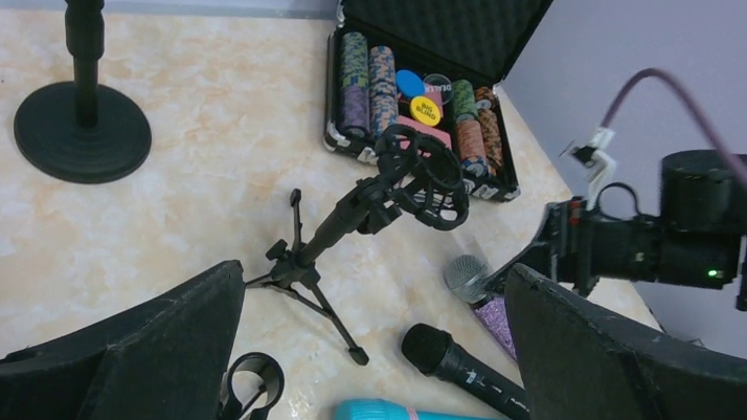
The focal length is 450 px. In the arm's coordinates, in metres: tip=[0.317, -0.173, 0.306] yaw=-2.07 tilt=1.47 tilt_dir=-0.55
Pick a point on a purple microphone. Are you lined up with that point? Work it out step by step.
Purple microphone: pixel (465, 274)
Going straight down, the gripper lands at: (273, 361)
Offset right in the image ≈ 0.252 m
Offset up in the image ≈ 0.171 m
Image right, in the arm's axes = (cos(yaw), sin(yaw)) = (cos(-2.07), sin(-2.07)) = (-0.479, -0.878)
Image up, in the arm's axes = (-sin(yaw), cos(yaw)) = (0.878, -0.479)
Move = offset right × image right + offset up × image up = 0.252 × (-0.479, -0.878) + 0.171 × (0.878, -0.479) = (0.029, -0.303) m
Target = tip + move = (0.317, -0.173) + (0.029, -0.303) = (0.346, -0.476) m
Length of the move = √(0.029² + (-0.303)²) = 0.304 m
Lined up (within 0.02 m)? 0.304 ≥ 0.02, so no
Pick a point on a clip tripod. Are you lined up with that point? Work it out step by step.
Clip tripod: pixel (415, 158)
Going straight down, the gripper lands at: (273, 361)
Offset right in the image ≈ 0.088 m
Offset up in the image ≈ 0.161 m
Image right, in the arm's axes = (cos(yaw), sin(yaw)) = (cos(-2.07), sin(-2.07)) = (-0.479, -0.878)
Image up, in the arm's axes = (-sin(yaw), cos(yaw)) = (0.878, -0.479)
Move = offset right × image right + offset up × image up = 0.088 × (-0.479, -0.878) + 0.161 × (0.878, -0.479) = (0.099, -0.154) m
Target = tip + move = (0.317, -0.173) + (0.099, -0.154) = (0.416, -0.327) m
Length of the move = √(0.099² + (-0.154)²) = 0.183 m
Lined up (within 0.02 m)? 0.183 ≥ 0.02, so no
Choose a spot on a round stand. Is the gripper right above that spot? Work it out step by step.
Round stand: pixel (92, 154)
Going straight down, the gripper lands at: (273, 361)
Offset right in the image ≈ -0.147 m
Offset up in the image ≈ 0.206 m
Image right, in the arm's axes = (cos(yaw), sin(yaw)) = (cos(-2.07), sin(-2.07)) = (-0.479, -0.878)
Image up, in the arm's axes = (-sin(yaw), cos(yaw)) = (0.878, -0.479)
Move = offset right × image right + offset up × image up = -0.147 × (-0.479, -0.878) + 0.206 × (0.878, -0.479) = (0.251, 0.030) m
Target = tip + move = (0.317, -0.173) + (0.251, 0.030) = (0.568, -0.143) m
Length of the move = √(0.251² + 0.030²) = 0.253 m
Lined up (within 0.02 m)? 0.253 ≥ 0.02, so no
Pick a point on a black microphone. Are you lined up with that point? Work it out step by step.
Black microphone: pixel (440, 358)
Going straight down, the gripper lands at: (273, 361)
Offset right in the image ≈ 0.204 m
Offset up in the image ≈ 0.066 m
Image right, in the arm's axes = (cos(yaw), sin(yaw)) = (cos(-2.07), sin(-2.07)) = (-0.479, -0.878)
Image up, in the arm's axes = (-sin(yaw), cos(yaw)) = (0.878, -0.479)
Move = offset right × image right + offset up × image up = 0.204 × (-0.479, -0.878) + 0.066 × (0.878, -0.479) = (-0.040, -0.211) m
Target = tip + move = (0.317, -0.173) + (-0.040, -0.211) = (0.277, -0.384) m
Length of the move = √((-0.040)² + (-0.211)²) = 0.215 m
Lined up (within 0.02 m)? 0.215 ≥ 0.02, so no
